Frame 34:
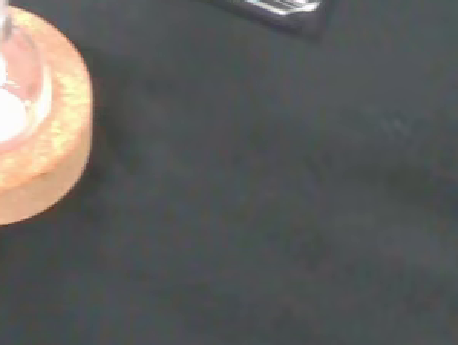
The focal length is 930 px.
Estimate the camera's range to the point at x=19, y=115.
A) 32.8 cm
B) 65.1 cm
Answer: A
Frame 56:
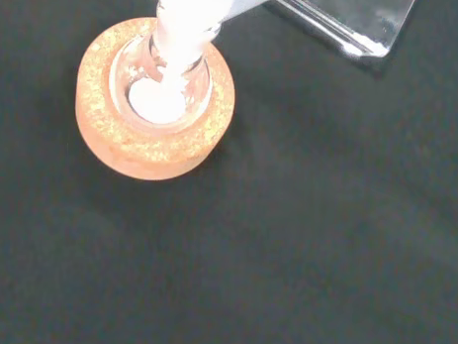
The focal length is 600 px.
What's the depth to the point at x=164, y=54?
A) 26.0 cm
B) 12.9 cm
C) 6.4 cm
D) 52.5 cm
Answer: A
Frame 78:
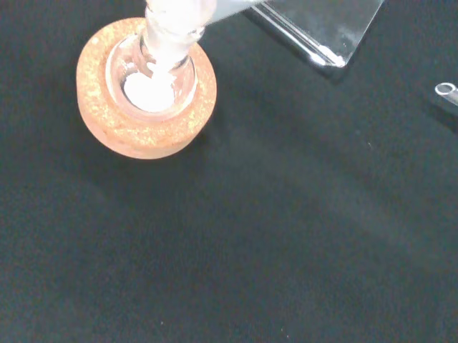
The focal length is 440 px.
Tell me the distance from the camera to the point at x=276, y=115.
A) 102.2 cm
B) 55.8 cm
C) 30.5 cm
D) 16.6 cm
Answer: C
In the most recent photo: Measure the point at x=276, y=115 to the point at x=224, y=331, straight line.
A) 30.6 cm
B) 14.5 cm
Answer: B
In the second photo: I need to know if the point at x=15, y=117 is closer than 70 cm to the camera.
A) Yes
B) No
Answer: A
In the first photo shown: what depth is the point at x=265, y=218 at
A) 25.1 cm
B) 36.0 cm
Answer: B
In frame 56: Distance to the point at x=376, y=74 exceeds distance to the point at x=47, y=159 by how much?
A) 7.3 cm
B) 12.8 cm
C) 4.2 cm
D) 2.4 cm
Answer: A
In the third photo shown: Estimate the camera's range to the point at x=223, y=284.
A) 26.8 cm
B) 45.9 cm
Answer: A
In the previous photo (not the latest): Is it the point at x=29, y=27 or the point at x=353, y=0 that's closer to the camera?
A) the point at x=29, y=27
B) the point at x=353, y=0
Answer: A
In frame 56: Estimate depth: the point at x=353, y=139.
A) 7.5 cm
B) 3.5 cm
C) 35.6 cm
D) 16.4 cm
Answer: C
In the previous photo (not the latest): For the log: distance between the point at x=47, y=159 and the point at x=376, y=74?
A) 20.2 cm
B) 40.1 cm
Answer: A
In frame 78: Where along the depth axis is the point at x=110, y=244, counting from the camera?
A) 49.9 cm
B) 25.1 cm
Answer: B
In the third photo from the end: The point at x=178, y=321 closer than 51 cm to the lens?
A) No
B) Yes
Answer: B
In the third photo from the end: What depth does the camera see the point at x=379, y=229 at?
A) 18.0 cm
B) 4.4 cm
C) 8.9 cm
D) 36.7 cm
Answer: D
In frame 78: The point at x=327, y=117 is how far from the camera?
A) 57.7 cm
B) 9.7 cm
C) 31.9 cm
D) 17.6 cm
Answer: C
